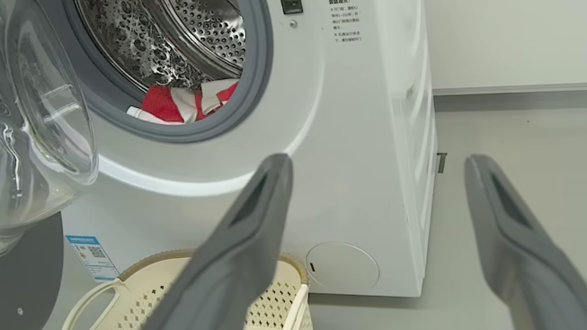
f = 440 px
- Could you tell me how far apart the surface at 83,254 and the surface at 573,163 really are?
A. 0.682 metres
B. 0.978 metres
- B. 0.978 metres
- Judging from the image, how far is the surface at 399,282 from the surface at 577,137?
A. 0.644 metres
B. 0.296 metres
C. 0.436 metres
- A. 0.644 metres
- Compare the depth of the surface at 315,276 and the surface at 357,116; which is closer to the camera?
A. the surface at 357,116
B. the surface at 315,276
- A. the surface at 357,116
- farther from camera: the surface at 83,254 or the surface at 539,110?
A. the surface at 83,254
B. the surface at 539,110
- B. the surface at 539,110
- Measure the straight-line distance from the surface at 357,116 to the surface at 315,276.
A. 0.064 metres
B. 0.137 metres
C. 0.297 metres
- C. 0.297 metres
- Please report the distance between the lens and the surface at 577,137.
A. 0.964 metres
B. 1.368 metres
C. 1.943 metres
D. 2.760 metres
- A. 0.964 metres
- In this image, which is closer: the surface at 573,163 or the surface at 399,282?
A. the surface at 399,282
B. the surface at 573,163
- A. the surface at 399,282
